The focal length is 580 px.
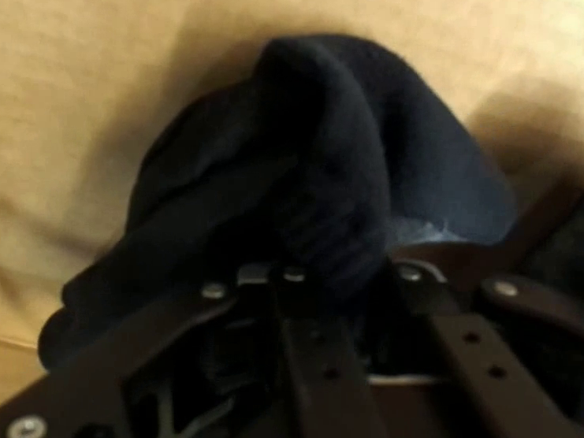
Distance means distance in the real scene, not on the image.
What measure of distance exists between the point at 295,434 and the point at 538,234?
0.12m

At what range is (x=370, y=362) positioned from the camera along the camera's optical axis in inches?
5.52

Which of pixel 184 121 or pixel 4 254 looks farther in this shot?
pixel 4 254

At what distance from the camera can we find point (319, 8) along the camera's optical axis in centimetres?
14.2

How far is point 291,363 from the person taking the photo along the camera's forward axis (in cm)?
9.4

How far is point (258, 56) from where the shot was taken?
147 millimetres

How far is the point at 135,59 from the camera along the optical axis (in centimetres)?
14.5

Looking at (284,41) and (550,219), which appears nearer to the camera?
(284,41)

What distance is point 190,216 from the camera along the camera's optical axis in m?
0.14

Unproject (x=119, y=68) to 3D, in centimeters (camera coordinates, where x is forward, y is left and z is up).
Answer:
(14.6, 4.5, 4.0)

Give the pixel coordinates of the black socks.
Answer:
[262,182]

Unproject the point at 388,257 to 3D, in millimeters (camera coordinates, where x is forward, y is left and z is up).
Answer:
(142, -22, -9)

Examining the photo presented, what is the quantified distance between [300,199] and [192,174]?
0.101 ft

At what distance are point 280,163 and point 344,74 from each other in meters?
0.02

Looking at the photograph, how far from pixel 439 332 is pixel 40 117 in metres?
0.12

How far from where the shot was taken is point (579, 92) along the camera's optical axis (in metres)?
0.16

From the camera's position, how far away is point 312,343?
3.90 inches

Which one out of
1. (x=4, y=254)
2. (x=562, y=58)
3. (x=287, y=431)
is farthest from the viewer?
(x=4, y=254)
